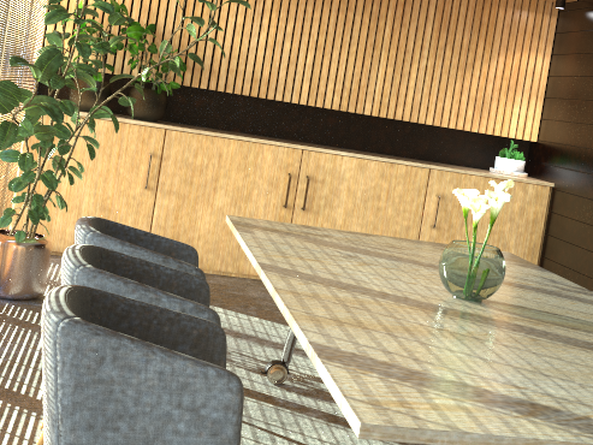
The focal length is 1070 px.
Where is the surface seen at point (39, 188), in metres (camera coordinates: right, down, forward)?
(-2.21, -0.30, 9.44)

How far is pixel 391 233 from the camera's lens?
32.7 feet

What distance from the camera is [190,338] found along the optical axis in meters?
3.89

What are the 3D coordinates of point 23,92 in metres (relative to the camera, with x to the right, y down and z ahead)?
(-2.03, -0.98, 8.13)

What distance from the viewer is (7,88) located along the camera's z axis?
6661mm

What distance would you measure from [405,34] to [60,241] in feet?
12.4

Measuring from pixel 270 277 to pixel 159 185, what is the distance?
17.3 feet

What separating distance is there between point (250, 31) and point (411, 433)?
8084 millimetres

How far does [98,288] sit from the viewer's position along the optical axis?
162 inches

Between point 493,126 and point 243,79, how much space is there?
256 cm

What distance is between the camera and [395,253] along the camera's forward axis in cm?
585

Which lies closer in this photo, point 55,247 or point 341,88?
point 55,247

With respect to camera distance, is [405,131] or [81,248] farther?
[405,131]

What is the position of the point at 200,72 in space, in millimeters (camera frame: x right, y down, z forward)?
(-903, -1415, 10104)

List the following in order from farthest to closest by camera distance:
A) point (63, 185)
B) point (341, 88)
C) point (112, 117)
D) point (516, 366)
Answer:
point (341, 88)
point (63, 185)
point (112, 117)
point (516, 366)

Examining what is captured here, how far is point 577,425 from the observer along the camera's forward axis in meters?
2.85

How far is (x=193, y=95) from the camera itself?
10.3 metres

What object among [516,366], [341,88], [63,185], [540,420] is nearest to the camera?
[540,420]

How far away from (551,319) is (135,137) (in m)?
5.73

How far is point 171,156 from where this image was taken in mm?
9567

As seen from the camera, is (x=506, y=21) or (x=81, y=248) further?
(x=506, y=21)

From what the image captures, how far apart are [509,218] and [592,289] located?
134cm

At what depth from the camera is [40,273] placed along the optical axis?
7634mm
